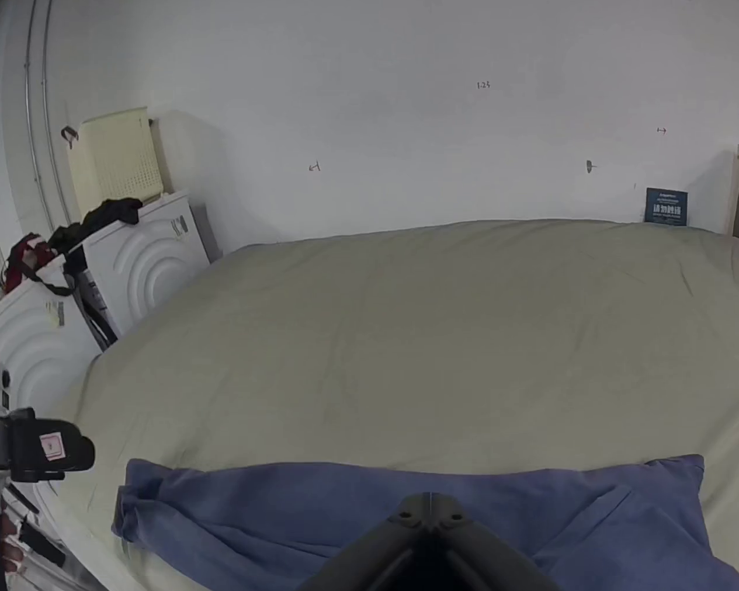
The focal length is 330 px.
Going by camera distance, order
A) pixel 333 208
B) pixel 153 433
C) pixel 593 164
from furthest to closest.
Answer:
pixel 333 208 → pixel 593 164 → pixel 153 433

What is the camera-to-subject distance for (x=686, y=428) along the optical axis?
225 millimetres

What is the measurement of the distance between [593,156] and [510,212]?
1.168 feet

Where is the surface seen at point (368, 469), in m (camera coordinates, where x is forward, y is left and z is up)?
(0.308, 0.006, -0.176)

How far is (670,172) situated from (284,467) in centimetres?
136.3

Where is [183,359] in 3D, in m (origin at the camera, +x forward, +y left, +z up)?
(0.637, 0.399, -0.117)

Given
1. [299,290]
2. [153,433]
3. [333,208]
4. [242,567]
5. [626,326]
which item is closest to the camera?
[242,567]

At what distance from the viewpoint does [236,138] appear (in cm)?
128.5

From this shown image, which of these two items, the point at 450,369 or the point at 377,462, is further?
the point at 450,369

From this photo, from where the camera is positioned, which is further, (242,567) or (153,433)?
(153,433)

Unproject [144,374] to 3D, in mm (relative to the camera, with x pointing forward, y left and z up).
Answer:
(635, 516, -149)

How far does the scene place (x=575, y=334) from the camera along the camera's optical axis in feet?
1.377

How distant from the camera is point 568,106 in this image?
33.35 inches

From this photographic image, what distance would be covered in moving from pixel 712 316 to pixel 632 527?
0.482m

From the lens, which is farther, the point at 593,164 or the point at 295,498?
the point at 593,164

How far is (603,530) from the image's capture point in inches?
5.83

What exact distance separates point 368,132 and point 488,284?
2.589 feet

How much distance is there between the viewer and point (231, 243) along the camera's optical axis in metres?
1.548

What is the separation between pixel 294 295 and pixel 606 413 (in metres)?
0.669

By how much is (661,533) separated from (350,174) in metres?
1.278

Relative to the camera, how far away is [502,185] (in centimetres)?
104.4

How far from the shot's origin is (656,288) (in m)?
0.472

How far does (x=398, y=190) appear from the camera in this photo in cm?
117.8
